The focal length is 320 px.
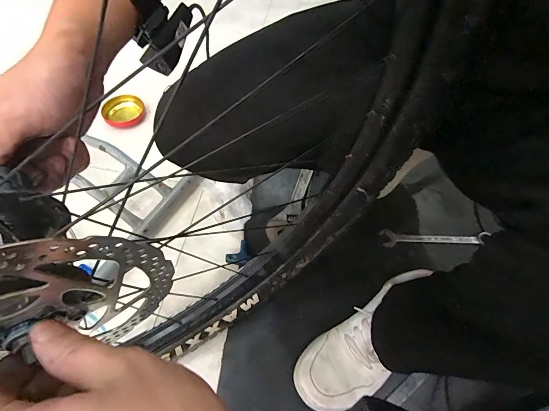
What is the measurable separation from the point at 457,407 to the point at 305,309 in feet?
0.840

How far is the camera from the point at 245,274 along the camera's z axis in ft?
1.498

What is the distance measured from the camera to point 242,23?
1103 millimetres

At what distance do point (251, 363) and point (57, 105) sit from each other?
17.60 inches

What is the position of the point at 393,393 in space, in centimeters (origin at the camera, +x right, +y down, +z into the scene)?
(18.3, 29.1, 48.7)

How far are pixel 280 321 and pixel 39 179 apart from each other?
0.422m

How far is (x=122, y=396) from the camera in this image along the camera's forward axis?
0.123 metres

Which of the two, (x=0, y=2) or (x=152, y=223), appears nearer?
(x=152, y=223)

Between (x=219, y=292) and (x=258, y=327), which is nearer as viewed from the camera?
(x=219, y=292)

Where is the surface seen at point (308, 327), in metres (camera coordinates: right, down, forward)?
(0.058, 0.210, 0.544)

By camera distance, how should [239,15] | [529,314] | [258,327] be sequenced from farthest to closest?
[239,15]
[258,327]
[529,314]

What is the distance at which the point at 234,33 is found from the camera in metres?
1.100

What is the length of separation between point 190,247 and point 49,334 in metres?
0.446

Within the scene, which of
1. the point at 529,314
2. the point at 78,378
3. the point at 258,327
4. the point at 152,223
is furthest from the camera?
the point at 152,223

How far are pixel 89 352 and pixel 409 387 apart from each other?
19.73 inches

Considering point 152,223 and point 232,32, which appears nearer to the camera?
point 152,223

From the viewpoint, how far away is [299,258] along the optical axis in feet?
1.482

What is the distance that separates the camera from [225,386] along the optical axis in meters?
0.484

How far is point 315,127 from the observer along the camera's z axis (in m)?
0.538

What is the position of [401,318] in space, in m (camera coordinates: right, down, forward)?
(0.171, 0.151, 0.424)

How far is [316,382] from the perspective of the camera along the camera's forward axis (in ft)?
1.411

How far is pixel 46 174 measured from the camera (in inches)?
9.64

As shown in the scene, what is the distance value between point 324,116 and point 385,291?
29.4 cm
